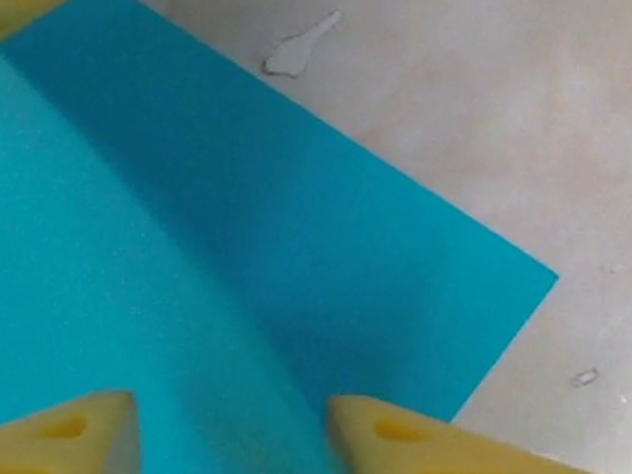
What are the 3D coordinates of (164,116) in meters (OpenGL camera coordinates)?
(-0.028, 0.022, -0.132)

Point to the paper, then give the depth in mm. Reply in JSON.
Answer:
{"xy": [383, 254], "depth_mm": 124}

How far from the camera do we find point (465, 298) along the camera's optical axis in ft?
0.401

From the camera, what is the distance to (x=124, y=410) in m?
0.086

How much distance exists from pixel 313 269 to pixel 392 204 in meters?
0.017

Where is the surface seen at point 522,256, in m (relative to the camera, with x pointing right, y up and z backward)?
(0.032, -0.003, -0.120)

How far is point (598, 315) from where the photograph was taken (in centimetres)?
11.9

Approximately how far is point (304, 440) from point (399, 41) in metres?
0.070

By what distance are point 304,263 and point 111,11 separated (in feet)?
0.203

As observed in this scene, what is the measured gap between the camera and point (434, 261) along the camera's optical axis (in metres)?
0.122

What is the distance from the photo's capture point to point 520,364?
12.2 centimetres

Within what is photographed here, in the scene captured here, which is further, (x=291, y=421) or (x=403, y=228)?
(x=403, y=228)

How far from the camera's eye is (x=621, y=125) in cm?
11.5

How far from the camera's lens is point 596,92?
0.116 m

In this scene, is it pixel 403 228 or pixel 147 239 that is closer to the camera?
pixel 147 239

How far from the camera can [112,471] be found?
0.261ft

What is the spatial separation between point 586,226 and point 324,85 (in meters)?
0.048
